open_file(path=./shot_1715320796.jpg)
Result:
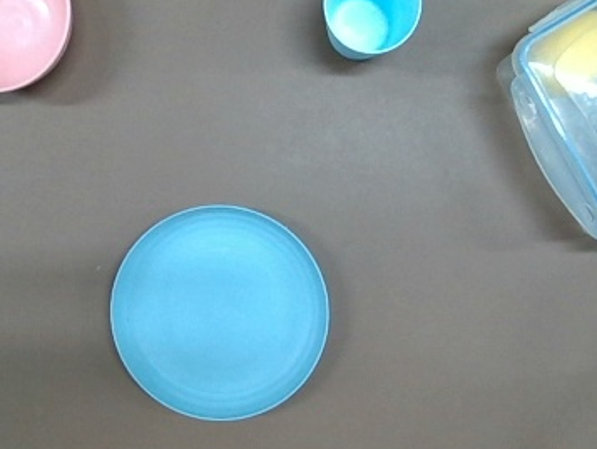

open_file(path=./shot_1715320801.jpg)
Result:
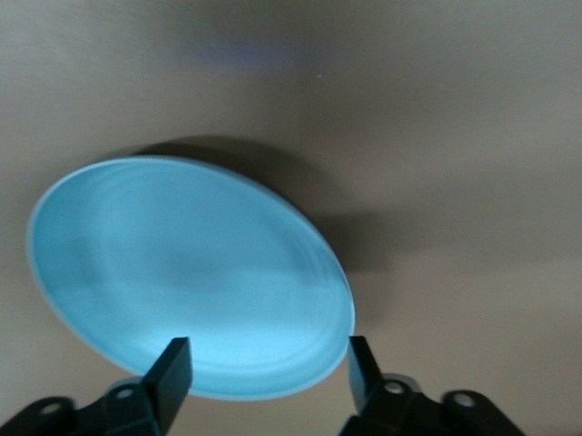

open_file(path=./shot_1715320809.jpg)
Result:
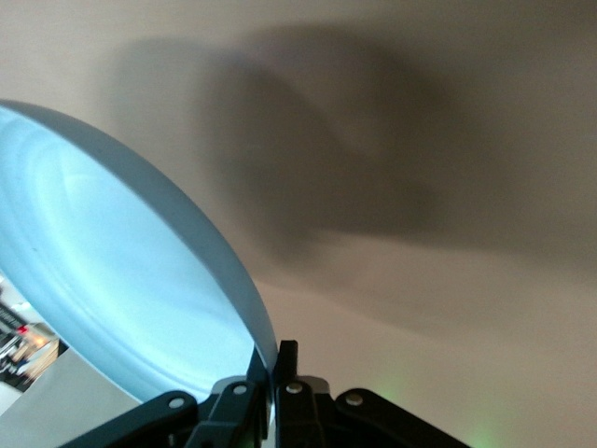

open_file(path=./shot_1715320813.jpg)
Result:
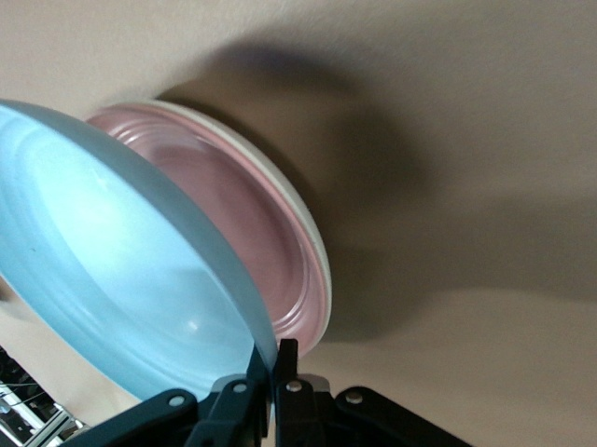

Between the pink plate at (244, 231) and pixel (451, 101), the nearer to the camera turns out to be pixel (451, 101).
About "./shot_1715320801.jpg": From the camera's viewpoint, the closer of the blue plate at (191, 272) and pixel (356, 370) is pixel (356, 370).
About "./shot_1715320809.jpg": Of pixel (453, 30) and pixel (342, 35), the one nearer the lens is pixel (453, 30).
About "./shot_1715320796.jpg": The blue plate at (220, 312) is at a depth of 60.7cm.
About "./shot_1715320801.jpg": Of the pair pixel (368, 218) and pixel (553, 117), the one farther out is pixel (368, 218).
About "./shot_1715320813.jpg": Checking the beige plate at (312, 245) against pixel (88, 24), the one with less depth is the beige plate at (312, 245).
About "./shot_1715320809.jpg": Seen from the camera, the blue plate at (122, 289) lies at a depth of 20.5cm.
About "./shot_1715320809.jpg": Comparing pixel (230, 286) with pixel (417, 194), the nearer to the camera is pixel (230, 286).
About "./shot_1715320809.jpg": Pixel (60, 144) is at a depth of 14.9cm.
